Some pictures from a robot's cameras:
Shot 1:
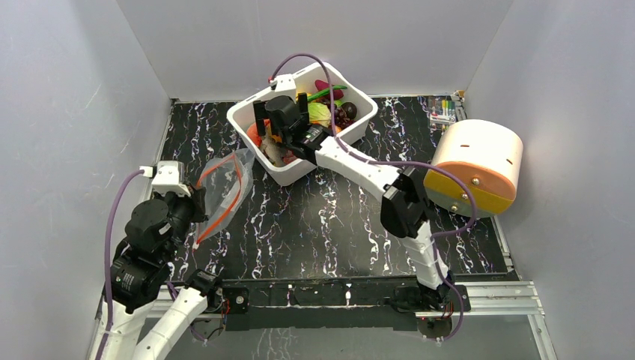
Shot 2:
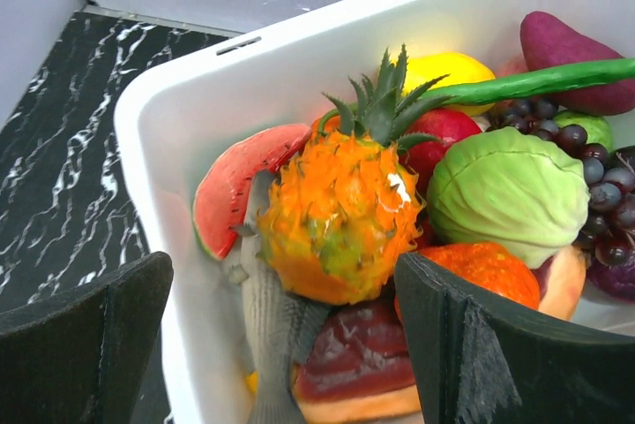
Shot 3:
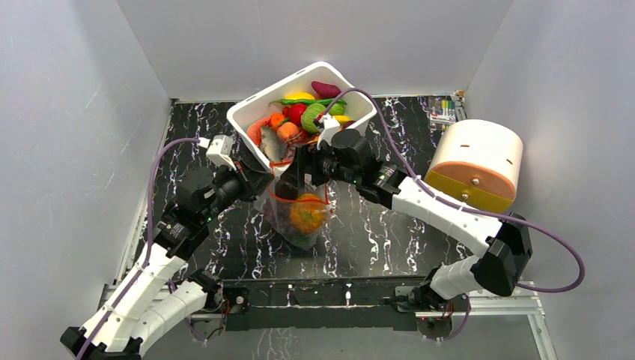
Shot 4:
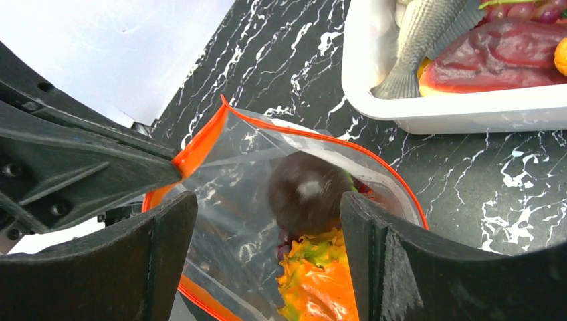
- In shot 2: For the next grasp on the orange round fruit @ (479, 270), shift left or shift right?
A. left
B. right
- B
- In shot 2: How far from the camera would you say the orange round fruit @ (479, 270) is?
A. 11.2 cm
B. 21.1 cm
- B
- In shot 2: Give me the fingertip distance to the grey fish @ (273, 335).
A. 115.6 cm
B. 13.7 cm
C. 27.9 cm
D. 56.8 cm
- B
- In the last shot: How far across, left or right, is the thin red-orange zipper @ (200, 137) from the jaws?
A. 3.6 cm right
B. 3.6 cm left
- B
